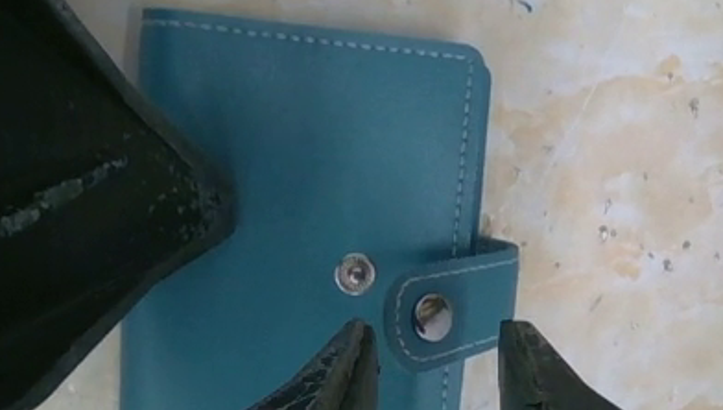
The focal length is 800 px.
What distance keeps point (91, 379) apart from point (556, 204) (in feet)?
0.384

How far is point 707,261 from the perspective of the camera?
208 millimetres

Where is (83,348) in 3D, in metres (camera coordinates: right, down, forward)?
(-0.042, 0.022, 0.128)

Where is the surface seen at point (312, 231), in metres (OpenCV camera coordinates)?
(-0.010, 0.006, 0.177)

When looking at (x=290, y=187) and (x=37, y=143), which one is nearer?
(x=37, y=143)

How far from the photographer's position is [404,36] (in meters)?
0.190

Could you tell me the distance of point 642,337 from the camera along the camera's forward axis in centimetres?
20.7

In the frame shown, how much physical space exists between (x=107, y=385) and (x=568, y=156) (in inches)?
4.80

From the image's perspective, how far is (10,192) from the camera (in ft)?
0.378

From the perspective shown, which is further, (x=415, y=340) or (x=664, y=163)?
(x=664, y=163)

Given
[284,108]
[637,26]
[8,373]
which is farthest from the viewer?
[637,26]

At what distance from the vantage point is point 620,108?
0.201 metres

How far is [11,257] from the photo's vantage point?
11.6cm

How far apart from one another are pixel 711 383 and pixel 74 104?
0.176 m

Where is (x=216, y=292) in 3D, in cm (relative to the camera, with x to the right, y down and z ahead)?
(-3.0, 1.9, 17.5)

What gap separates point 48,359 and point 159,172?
40 millimetres

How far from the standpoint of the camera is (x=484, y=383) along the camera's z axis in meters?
0.200

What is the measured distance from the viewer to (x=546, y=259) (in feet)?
0.658

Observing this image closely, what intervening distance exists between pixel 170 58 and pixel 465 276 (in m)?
0.078

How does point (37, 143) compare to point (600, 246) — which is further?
point (600, 246)

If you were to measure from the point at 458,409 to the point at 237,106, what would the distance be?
88mm

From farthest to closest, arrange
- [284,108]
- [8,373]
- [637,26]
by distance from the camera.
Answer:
[637,26]
[284,108]
[8,373]

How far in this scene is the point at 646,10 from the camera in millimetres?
200
